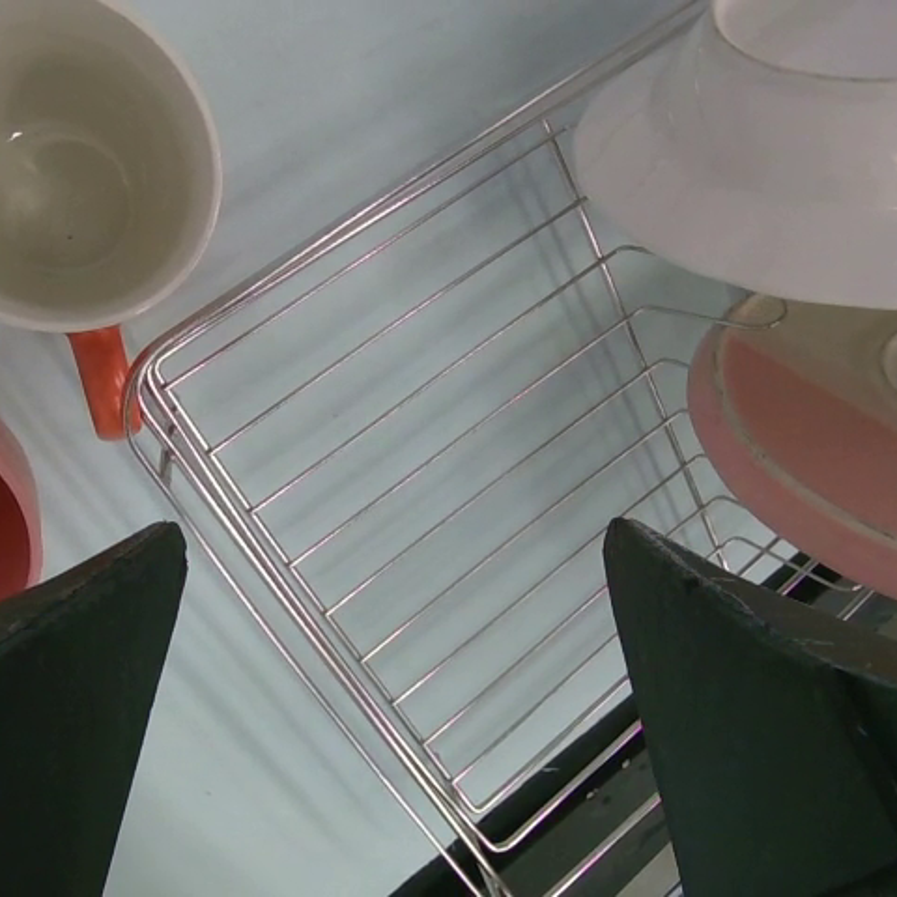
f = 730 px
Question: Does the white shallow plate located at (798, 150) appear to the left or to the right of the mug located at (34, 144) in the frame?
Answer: right

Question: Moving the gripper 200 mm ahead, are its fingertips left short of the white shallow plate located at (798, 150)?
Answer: no

